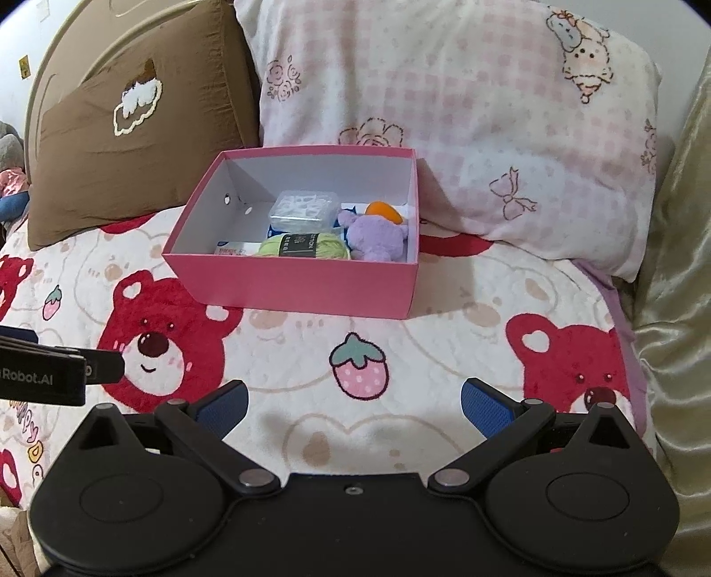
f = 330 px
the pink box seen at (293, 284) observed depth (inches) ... 13.8
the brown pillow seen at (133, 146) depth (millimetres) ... 434
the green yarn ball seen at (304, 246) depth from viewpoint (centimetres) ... 35.9
